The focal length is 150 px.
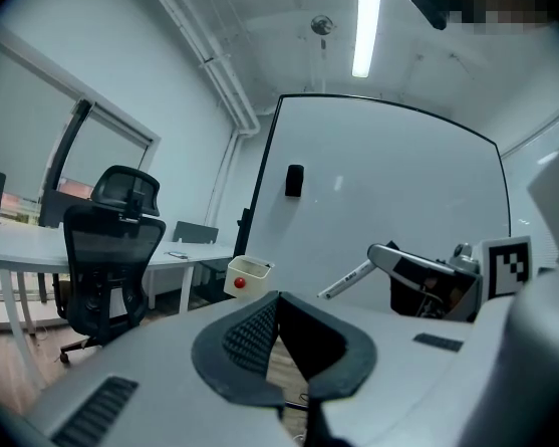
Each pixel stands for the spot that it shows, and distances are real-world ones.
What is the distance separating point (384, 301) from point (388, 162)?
471mm

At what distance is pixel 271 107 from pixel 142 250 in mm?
2766

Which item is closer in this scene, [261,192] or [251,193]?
[261,192]

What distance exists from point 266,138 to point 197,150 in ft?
3.960

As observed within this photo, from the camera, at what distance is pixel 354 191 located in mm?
465

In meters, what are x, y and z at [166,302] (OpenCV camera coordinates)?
(-1.339, 0.960, 1.438)

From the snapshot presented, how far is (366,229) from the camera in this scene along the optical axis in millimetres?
443

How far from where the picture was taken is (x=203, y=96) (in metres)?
1.508

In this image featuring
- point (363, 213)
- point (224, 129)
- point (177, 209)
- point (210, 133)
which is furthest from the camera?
point (224, 129)

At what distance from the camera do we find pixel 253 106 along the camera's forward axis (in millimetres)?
2324

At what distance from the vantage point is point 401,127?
447mm

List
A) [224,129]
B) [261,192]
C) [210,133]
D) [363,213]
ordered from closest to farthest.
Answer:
[363,213]
[261,192]
[210,133]
[224,129]

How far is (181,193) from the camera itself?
166.7 centimetres

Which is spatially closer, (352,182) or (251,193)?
(352,182)

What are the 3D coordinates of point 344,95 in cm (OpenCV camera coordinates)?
(29.4, -56.4, 52.0)

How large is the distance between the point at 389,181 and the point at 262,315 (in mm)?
561

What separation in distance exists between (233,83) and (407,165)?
7.056 feet

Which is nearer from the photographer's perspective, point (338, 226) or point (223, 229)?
point (338, 226)

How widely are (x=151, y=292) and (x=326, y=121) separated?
2094 mm

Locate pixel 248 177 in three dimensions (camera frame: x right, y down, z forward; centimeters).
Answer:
(-50.8, -75.6, 238.0)

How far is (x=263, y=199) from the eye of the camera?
53.5 cm

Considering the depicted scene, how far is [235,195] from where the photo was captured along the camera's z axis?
7.849ft

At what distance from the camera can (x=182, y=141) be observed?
1478 millimetres
